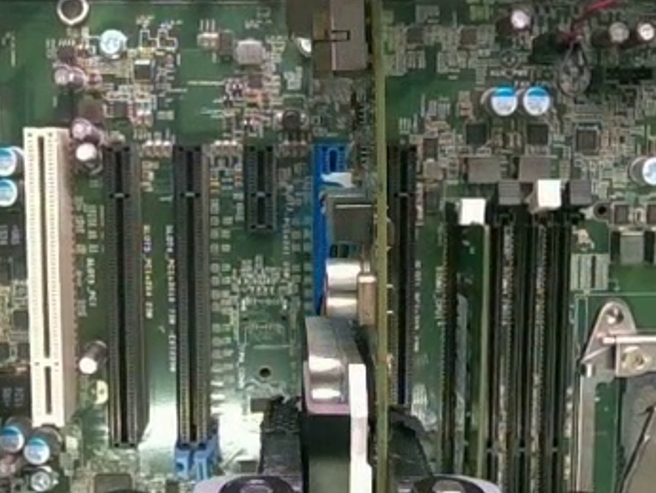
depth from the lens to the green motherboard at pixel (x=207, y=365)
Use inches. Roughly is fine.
Approximately 9 in
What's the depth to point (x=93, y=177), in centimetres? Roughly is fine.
Approximately 22 cm
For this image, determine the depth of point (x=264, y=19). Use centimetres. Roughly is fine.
Approximately 22 cm
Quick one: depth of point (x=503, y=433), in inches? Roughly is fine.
Approximately 9 in
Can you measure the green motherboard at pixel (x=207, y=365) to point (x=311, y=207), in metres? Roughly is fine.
Approximately 0.06 m
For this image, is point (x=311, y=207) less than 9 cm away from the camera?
No
